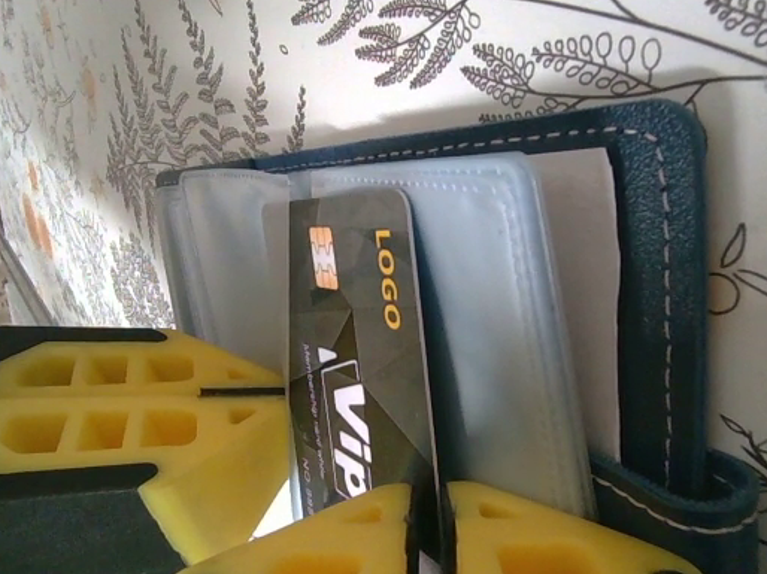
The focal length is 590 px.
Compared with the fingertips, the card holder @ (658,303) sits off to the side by 0.026 m right.
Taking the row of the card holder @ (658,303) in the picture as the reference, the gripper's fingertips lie below it.
